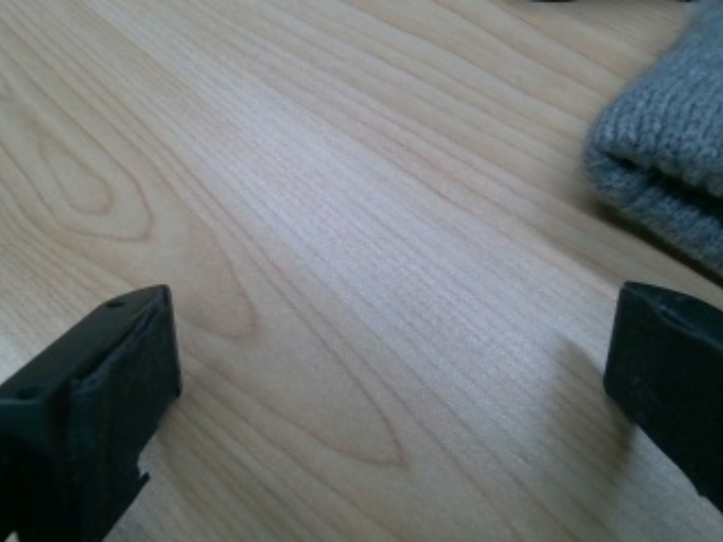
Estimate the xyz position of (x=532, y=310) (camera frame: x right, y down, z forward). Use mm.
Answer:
(37, 9, 109)

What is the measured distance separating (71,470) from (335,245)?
0.072 m

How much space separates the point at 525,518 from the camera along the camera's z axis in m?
0.089

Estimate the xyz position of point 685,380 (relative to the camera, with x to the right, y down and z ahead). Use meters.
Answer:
(0.045, 0.015, 0.070)

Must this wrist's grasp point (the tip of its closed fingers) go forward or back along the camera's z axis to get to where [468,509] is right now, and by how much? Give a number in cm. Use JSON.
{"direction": "back", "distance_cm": 2.3}

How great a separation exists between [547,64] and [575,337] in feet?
0.282

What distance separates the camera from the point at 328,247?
0.377 feet

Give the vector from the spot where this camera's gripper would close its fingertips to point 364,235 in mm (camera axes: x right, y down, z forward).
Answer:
(-5, -15, 4)

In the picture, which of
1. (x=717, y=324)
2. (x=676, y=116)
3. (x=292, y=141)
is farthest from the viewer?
(x=292, y=141)

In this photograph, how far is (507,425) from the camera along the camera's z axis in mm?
97

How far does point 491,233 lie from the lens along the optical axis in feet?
0.387

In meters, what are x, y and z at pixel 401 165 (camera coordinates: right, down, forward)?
(0.010, -0.027, 0.127)

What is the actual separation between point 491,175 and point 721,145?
4.8cm

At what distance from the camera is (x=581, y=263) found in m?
0.115

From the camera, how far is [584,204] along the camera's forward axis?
12.2cm

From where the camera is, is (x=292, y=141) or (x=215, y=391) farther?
(x=292, y=141)

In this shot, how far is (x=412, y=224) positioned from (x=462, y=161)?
0.024 metres

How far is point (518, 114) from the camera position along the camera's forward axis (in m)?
0.136

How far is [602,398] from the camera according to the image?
10.0 cm

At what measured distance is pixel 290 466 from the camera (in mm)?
92

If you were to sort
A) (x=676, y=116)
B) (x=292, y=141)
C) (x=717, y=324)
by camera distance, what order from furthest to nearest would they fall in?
(x=292, y=141), (x=676, y=116), (x=717, y=324)

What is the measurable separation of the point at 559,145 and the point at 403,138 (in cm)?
4.1

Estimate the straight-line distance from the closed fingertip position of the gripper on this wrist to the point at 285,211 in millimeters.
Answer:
33

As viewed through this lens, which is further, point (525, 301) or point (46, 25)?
point (46, 25)

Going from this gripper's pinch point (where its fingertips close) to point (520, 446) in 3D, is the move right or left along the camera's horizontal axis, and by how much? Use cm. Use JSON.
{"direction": "right", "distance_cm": 2.5}

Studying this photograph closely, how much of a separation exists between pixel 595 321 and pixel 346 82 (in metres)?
0.091

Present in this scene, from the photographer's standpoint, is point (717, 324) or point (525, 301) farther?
point (525, 301)
